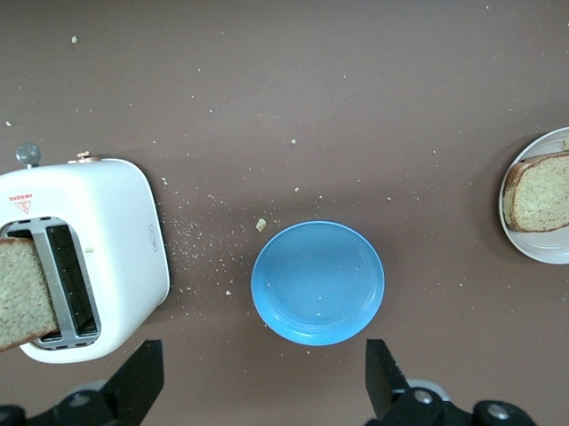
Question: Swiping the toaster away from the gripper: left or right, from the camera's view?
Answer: Left.

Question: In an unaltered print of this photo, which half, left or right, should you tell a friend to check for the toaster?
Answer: Left.

